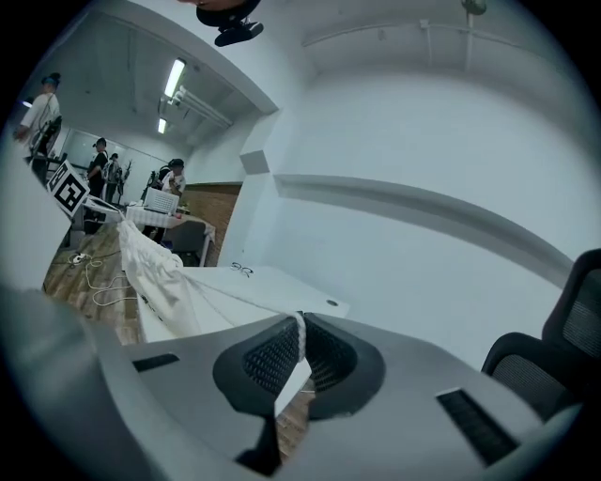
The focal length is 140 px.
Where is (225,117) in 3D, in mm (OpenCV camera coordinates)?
(-1619, -2590, 2236)

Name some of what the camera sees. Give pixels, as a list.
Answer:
- bag (159, 273)

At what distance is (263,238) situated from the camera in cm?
132.9

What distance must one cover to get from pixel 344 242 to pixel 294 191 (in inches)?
26.15

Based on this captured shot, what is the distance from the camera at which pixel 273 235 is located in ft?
4.257

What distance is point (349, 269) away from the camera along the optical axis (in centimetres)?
89.4

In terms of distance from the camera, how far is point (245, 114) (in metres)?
2.113

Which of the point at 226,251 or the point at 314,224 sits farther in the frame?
the point at 226,251

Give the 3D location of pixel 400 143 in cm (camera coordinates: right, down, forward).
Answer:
(61.7, -60.4, 67.9)

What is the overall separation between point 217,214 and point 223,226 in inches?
13.81

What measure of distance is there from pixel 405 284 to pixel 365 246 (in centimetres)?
33.2

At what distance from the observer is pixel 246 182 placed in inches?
54.45

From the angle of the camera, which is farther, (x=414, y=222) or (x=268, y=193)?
(x=268, y=193)

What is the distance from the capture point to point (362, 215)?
902mm

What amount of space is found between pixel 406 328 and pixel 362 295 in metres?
0.344

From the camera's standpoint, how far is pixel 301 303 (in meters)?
0.610

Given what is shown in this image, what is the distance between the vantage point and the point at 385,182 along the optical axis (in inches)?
28.39

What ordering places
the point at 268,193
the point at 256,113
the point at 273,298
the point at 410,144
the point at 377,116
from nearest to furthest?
the point at 273,298 < the point at 410,144 < the point at 377,116 < the point at 268,193 < the point at 256,113
